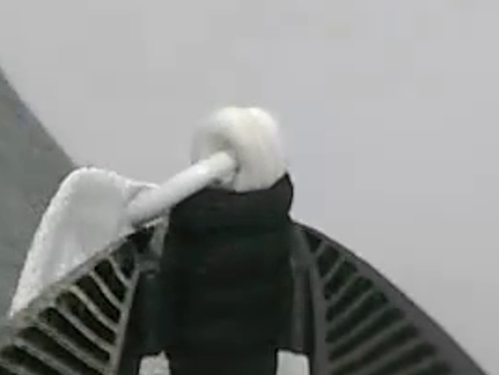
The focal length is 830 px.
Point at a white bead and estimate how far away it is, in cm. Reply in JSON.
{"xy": [238, 143], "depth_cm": 12.3}
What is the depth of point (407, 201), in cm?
42.8
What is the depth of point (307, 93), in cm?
43.2
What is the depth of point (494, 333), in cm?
43.2
